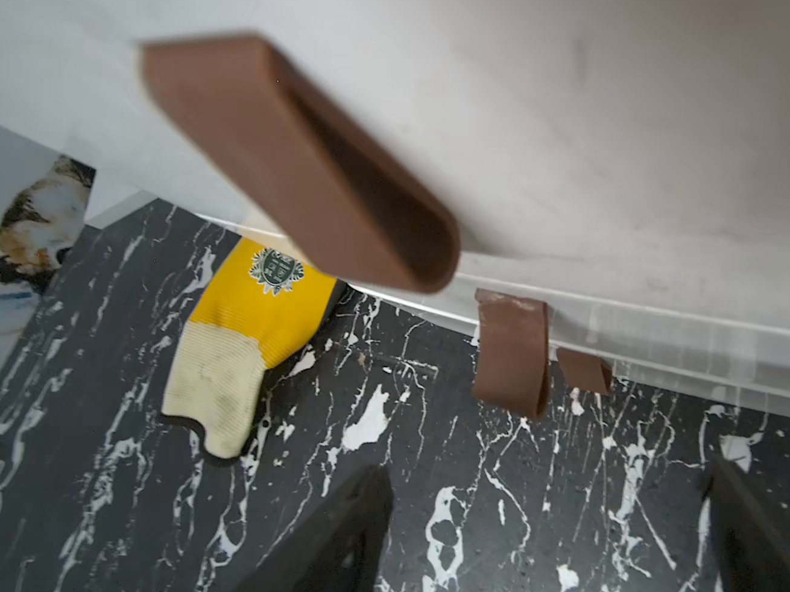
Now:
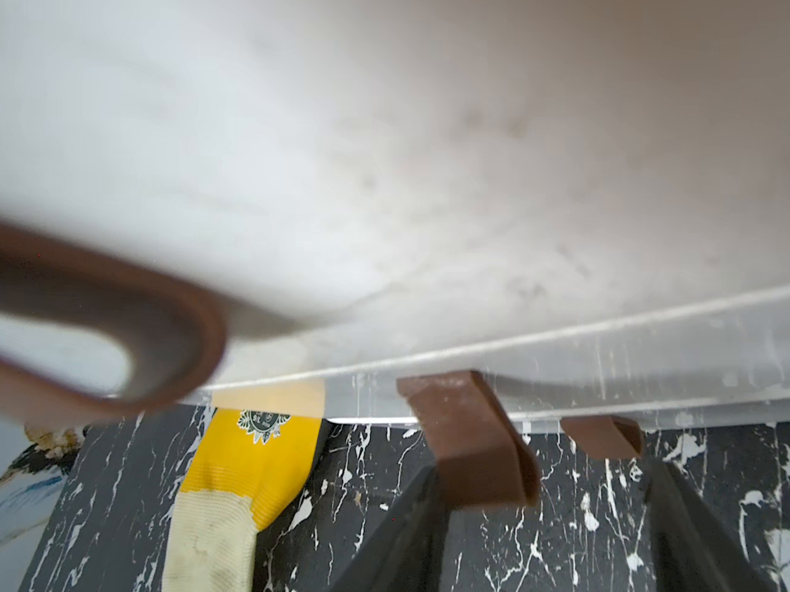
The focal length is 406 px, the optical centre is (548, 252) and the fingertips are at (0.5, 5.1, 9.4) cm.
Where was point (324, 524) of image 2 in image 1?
[326, 376]
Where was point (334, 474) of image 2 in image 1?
[340, 335]
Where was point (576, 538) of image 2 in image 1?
[562, 418]
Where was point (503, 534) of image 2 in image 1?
[498, 407]
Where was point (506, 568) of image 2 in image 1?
[496, 433]
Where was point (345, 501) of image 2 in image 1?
[349, 359]
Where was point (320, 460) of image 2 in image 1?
[327, 321]
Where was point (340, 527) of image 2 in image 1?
[342, 380]
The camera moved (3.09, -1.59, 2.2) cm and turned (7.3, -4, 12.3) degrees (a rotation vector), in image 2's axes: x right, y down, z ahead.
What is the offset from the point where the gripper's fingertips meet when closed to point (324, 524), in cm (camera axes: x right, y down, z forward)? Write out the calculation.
In image 1: (326, 376)
Lens distortion: small
With the camera's turn undone = (326, 376) rotated by (-7.3, 4, -12.3) degrees = (388, 473)
Disparity in x = 388 - 324 = 64 px
Pixels from centre = 388 - 548 = -160 px
Depth = (focal length · move right - pixels from centre · move ahead) / disparity = (406 · 3.09 - (-160) · 2.2) / 64 = (1254.54 - (-352)) / 64 = 1606.54 / 64 = 25.1 cm
Right of the camera ≈ -13.9 cm
Down from the camera ≈ 15.8 cm
From the fingertips = (right, down, depth) - fingertips = (-13.9, 15.8, 25.1) - (0.5, 5.1, 9.4) = (-14.4, 10.7, 15.7) cm
Between the fingers? no
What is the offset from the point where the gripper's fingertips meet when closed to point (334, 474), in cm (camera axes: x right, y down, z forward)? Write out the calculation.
In image 1: (340, 335)
Lens distortion: small
With the camera's turn undone = (340, 335) rotated by (-7.3, 4, -12.3) degrees = (395, 427)
Disparity in x = 395 - 334 = 61 px
Pixels from centre = 395 - 548 = -153 px
Depth = (focal length · move right - pixels from centre · move ahead) / disparity = (406 · 3.09 - (-153) · 2.2) / 61 = (1254.54 - (-336.6)) / 61 = 1591.14 / 61 = 26.1 cm
Right of the camera ≈ -13.7 cm
Down from the camera ≈ 13.3 cm
From the fingertips = (right, down, depth) - fingertips = (-13.7, 13.3, 26.1) - (0.5, 5.1, 9.4) = (-14.2, 8.2, 16.7) cm
Between the fingers? no
